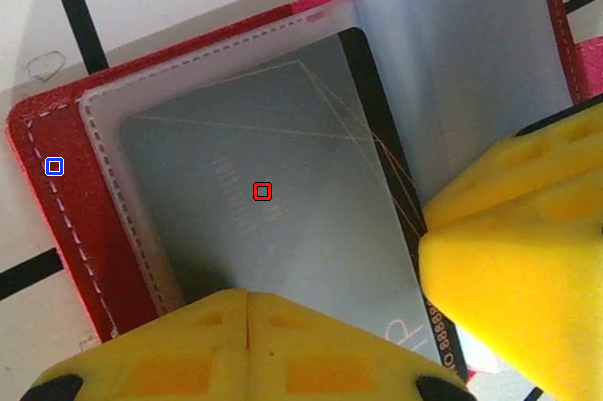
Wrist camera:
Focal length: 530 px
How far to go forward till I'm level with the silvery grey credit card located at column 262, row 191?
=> 1.4 centimeters
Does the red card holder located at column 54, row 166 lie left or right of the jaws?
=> Left
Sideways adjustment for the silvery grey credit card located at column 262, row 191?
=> Right: 0.4 centimeters
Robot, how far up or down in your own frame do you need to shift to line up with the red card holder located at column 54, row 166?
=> Up: 3.0 centimeters
